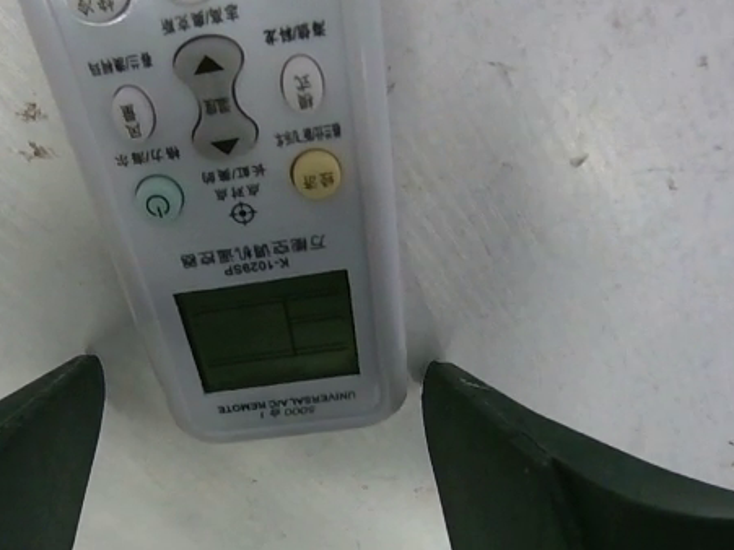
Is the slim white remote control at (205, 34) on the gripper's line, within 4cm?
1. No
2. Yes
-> 1
